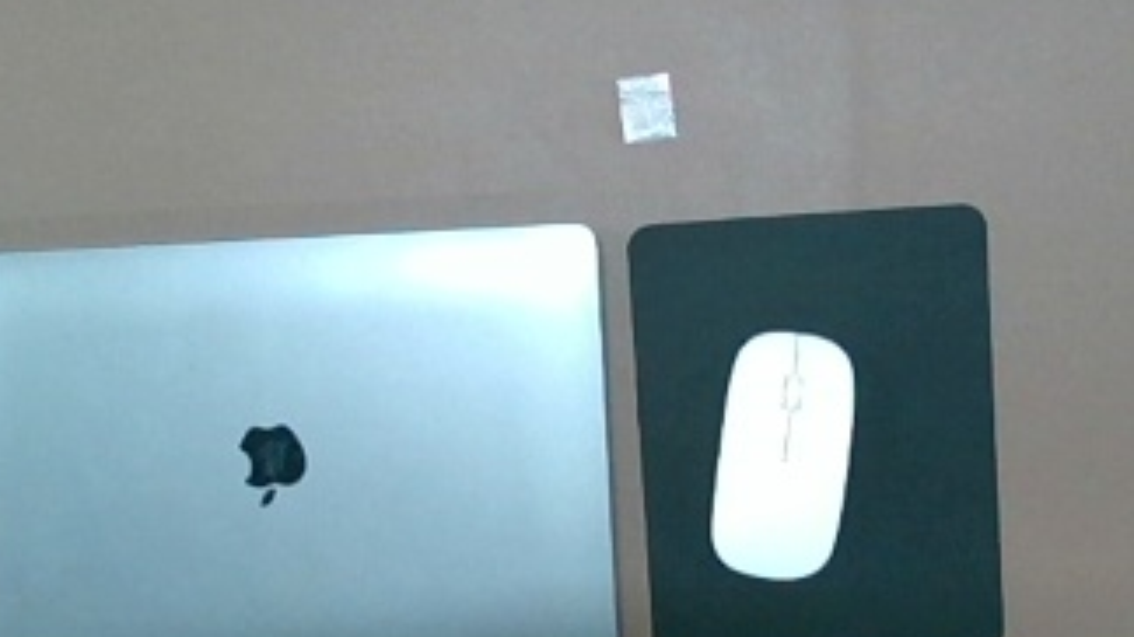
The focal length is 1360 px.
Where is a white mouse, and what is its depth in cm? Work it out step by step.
Pixel: (789, 400)
Edges: (769, 579), (798, 333)
Span in pixels = √((798 - 769)² + (579 - 333)²) = 248 px
Physical span ≈ 11.5 cm
Depth = focal length · physical span / span in pixels = 1360 · 11.5 / 248 = 63.1 cm
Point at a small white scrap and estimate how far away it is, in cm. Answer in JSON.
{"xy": [649, 106], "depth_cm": 61.5}
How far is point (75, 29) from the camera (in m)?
0.619
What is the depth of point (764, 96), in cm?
61.3
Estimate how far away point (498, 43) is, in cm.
61.4
